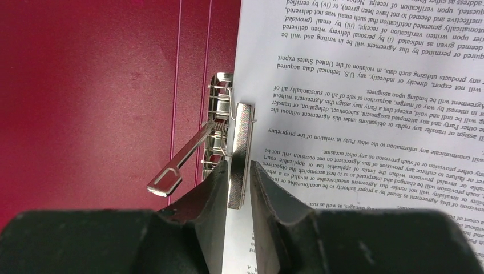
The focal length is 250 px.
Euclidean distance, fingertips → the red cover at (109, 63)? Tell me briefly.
From the end effector fingertips to the red cover at (109, 63) it is 10.8 cm.
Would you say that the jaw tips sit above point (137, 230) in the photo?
Yes.
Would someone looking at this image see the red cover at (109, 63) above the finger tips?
Yes.
